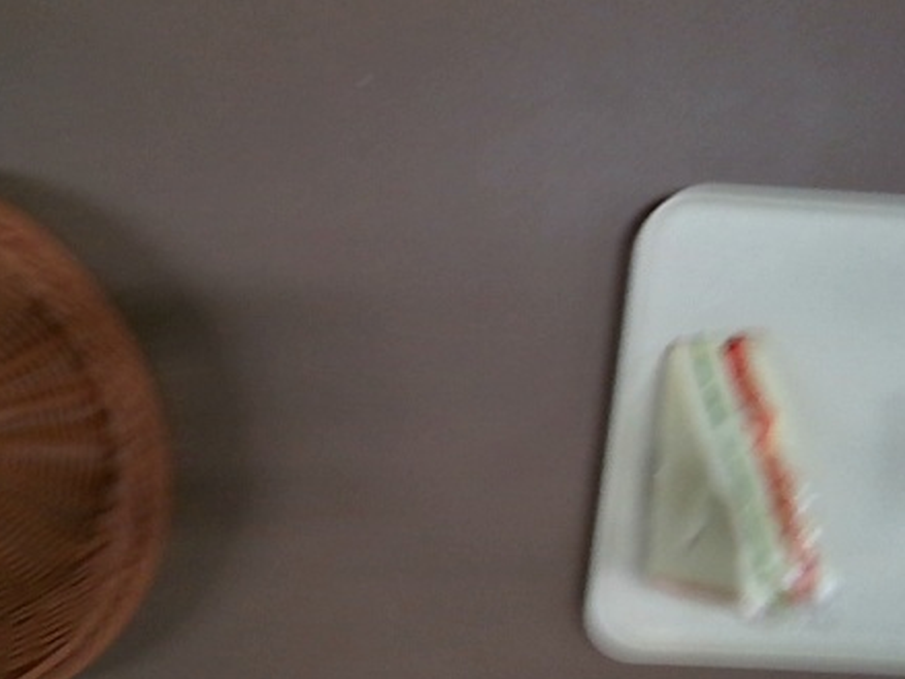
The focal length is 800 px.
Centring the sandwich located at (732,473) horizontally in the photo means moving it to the left.
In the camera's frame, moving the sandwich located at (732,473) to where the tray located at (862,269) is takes 2.4 in to the right, 4.3 in up and 0.7 in back.
